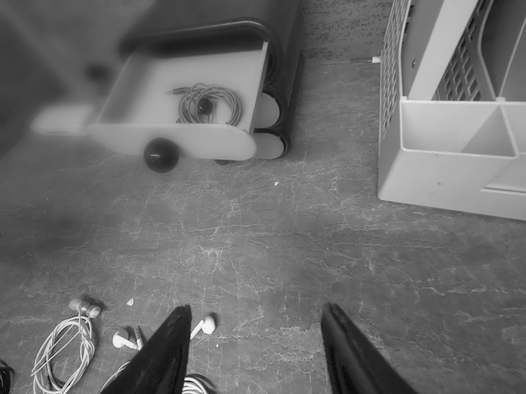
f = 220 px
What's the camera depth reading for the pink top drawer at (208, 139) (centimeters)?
Along the camera's viewing axis, the pink top drawer at (208, 139) is 19 centimetres out.
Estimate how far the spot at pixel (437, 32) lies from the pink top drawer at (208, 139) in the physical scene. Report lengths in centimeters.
Straight-line distance, the pink top drawer at (208, 139) to the spot at pixel (437, 32): 21 centimetres.
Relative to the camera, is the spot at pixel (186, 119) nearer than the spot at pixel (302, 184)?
Yes
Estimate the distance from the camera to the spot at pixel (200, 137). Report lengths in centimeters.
The camera is separated from the spot at pixel (200, 137) by 19 centimetres.
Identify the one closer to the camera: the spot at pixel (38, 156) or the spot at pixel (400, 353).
In the comparison between the spot at pixel (38, 156) and the spot at pixel (400, 353), the closer to the camera is the spot at pixel (400, 353).
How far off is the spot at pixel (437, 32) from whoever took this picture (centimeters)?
Looking through the camera, the spot at pixel (437, 32) is about 19 centimetres away.
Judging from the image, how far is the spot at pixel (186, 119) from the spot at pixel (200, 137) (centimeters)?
The spot at pixel (186, 119) and the spot at pixel (200, 137) are 5 centimetres apart.
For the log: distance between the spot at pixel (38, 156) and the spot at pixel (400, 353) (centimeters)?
The vector from the spot at pixel (38, 156) to the spot at pixel (400, 353) has a length of 71 centimetres.
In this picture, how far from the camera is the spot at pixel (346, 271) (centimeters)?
Relative to the camera, the spot at pixel (346, 271) sits at a depth of 26 centimetres.
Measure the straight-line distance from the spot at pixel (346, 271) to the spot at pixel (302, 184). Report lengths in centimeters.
The 3D distance between the spot at pixel (346, 271) and the spot at pixel (302, 184) comes to 12 centimetres.
